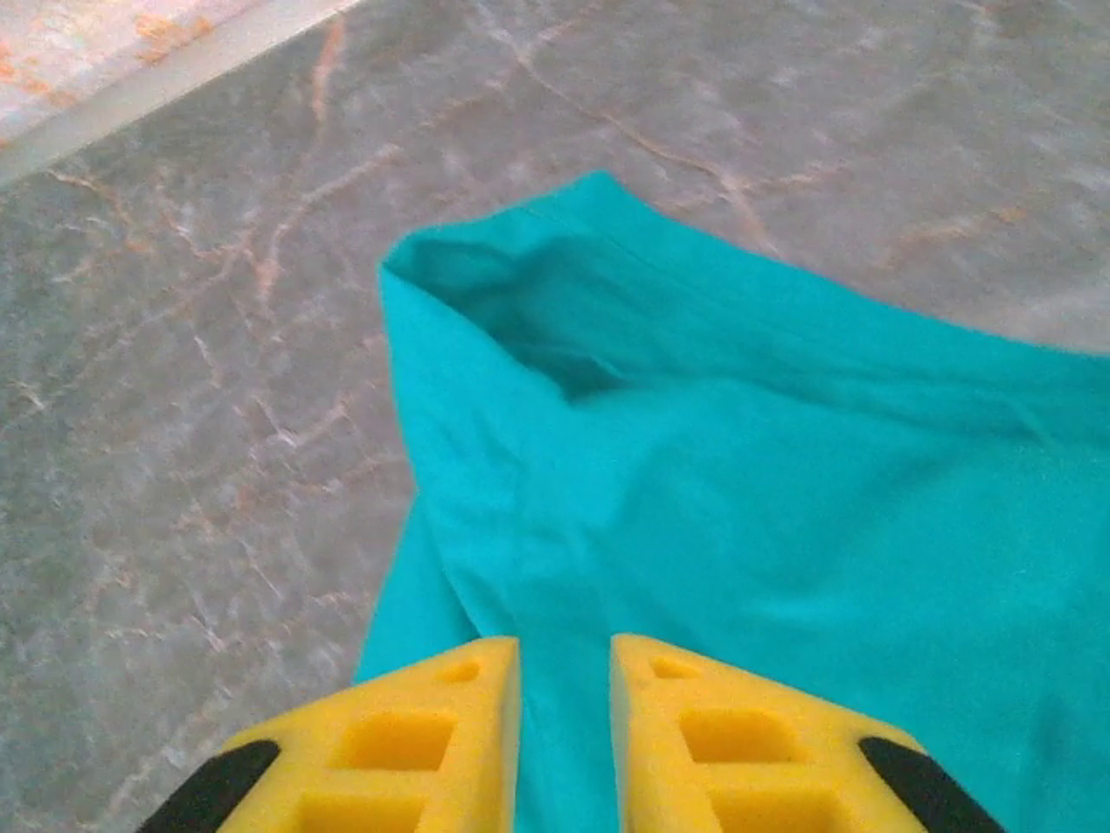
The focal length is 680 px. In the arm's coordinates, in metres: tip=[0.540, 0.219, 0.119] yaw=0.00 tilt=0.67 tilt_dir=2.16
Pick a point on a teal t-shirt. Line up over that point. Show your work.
Teal t-shirt: at (781, 469)
Where the gripper would land: (705, 572)
Error right in the image ≈ 0.020 m
Error up in the image ≈ 0.026 m
Image right, in the arm's axes = (cos(yaw), sin(yaw)) = (cos(0.00), sin(0.00)) = (1.000, 0.000)
Image up, in the arm's axes = (-sin(yaw), cos(yaw)) = (0.000, 1.000)
Move = error right · image right + error up · image up = 0.020 · (1.000, 0.000) + 0.026 · (0.000, 1.000) = (0.020, 0.026) m
Goal = tip + move = (0.540, 0.219) + (0.020, 0.026) = (0.560, 0.245) m
Length of the move = √(0.020² + 0.026²) = 0.033 m
Lined up to begin with (within 0.02 m)? 0.033 ≥ 0.02, so no
